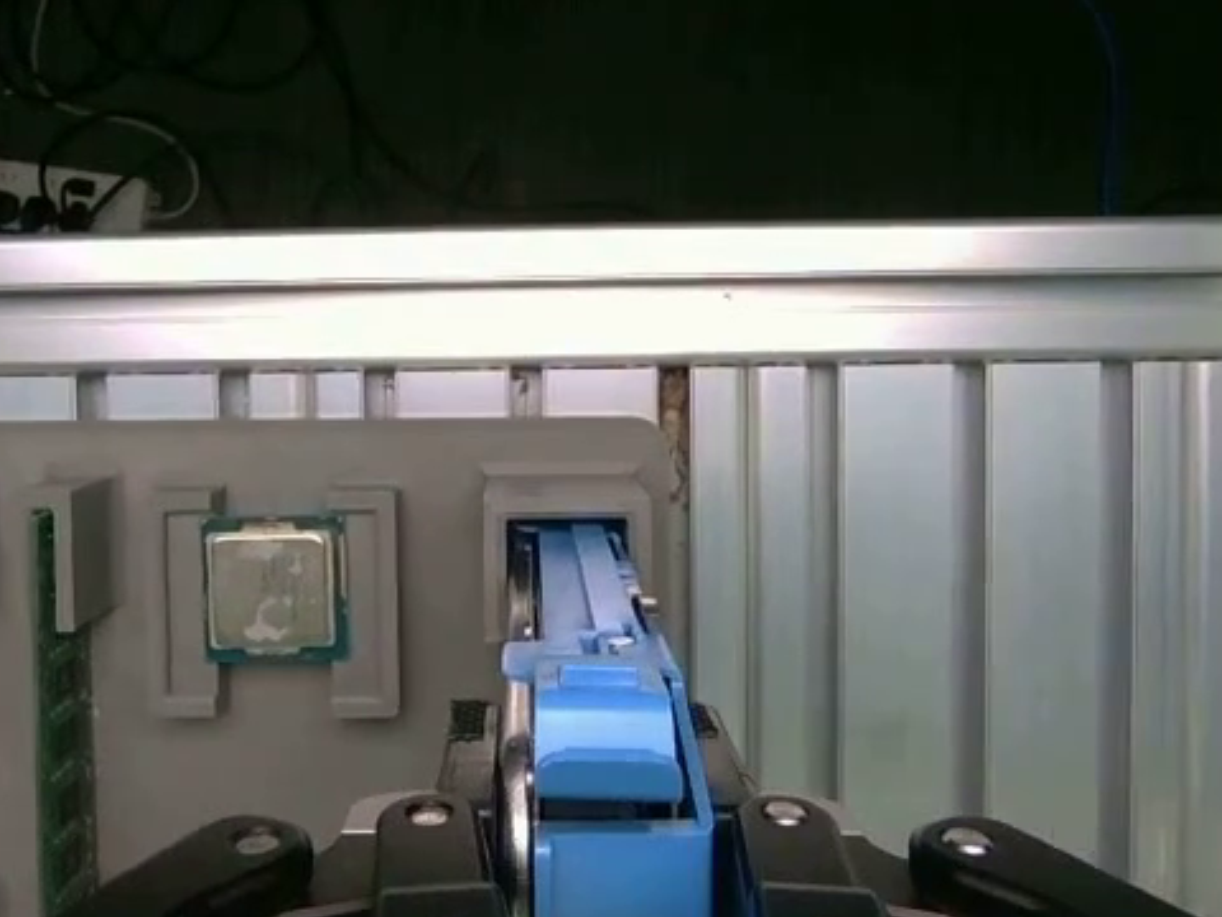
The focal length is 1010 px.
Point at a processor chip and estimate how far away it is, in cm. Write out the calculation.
Pixel: (273, 569)
Edge pixels: (272, 521), (277, 658)
Span in pixels = √((277 − 272)² + (658 − 521)²) = 137 px
Actual span ≈ 3.5 cm
Distance from the camera = focal length × actual span / span in pixels = 1010 × 3.5 / 137 = 25.8 cm
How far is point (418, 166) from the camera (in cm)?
108.4
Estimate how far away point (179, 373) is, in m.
0.273
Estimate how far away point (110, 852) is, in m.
0.268
